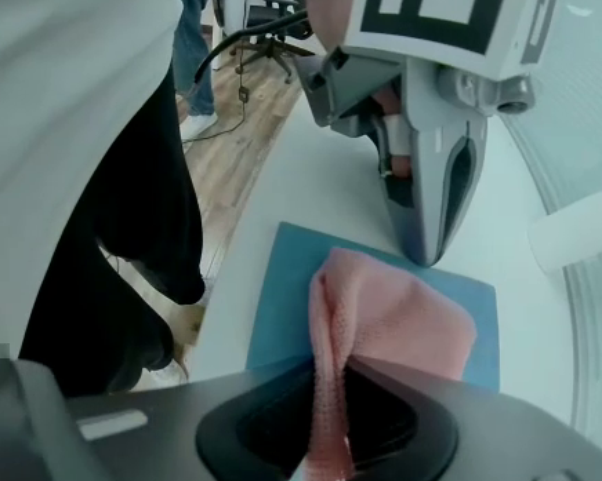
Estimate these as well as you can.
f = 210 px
Prompt: Find the distance between the flat teal rectangular notebook @ (279, 306) and the pink knitted cloth @ (399, 313). Roughly is fine.
Response: 3 inches

Prompt: So which is further, pixel (391, 302) or pixel (222, 217)?
Response: Pixel (222, 217)

Prompt: What is the distance between the camera and the flat teal rectangular notebook @ (279, 306)? Roughly is fine.
Response: 5 inches

Prompt: Report the depth value at the pink knitted cloth @ (399, 313). Roughly is fine.
Response: 4 inches

Prompt: Please identify which of pixel (465, 108) and pixel (301, 222) is nearest the camera.
Response: Pixel (465, 108)

Prompt: Distance of pixel (232, 204) from the lens? Roughly is fine.
Response: 50 inches

Prompt: Give the depth of pixel (337, 374) relative to the camera. Roughly is fine.
Response: 3 inches

